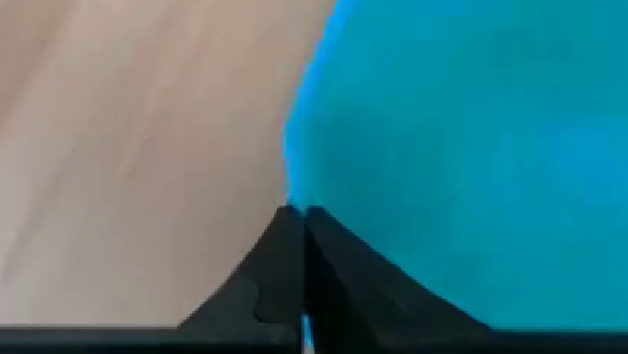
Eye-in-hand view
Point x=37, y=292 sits 13.4 centimeters from the camera.
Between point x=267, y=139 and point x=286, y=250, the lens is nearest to point x=286, y=250.
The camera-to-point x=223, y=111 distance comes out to 13.9 centimeters.
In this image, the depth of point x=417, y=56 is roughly 13.5 centimeters.
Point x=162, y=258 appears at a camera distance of 13.5 centimeters.
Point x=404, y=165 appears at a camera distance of 13.2 centimeters.
